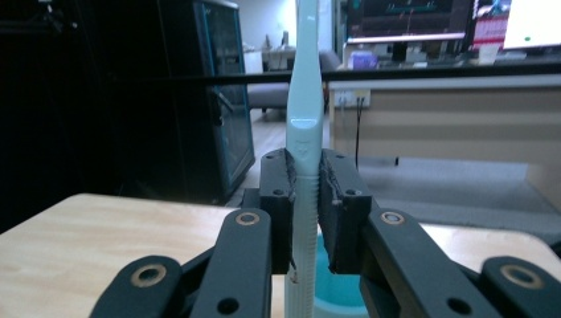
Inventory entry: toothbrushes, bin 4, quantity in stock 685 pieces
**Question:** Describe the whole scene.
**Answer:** A gripper is holding a pale toothbrush upright over a light wooden table, with a teal container behind it. In the background there is a dark cabinet on the left and a desk with monitors on the right.

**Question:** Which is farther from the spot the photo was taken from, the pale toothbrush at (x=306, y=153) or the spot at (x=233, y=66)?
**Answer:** The spot at (x=233, y=66)

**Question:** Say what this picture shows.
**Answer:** A black gripper holds a pale blue toothbrush upright above a light wooden table, with an office in the background.

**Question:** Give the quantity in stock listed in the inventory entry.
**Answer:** The quantity in stock is 685 pieces.

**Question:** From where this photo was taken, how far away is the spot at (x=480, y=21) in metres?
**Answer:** 1.53 metres

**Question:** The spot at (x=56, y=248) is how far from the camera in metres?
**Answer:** 0.44 metres

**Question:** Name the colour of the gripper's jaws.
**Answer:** The gripper's jaws are black.

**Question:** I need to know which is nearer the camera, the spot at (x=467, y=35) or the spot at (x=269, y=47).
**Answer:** The spot at (x=467, y=35)

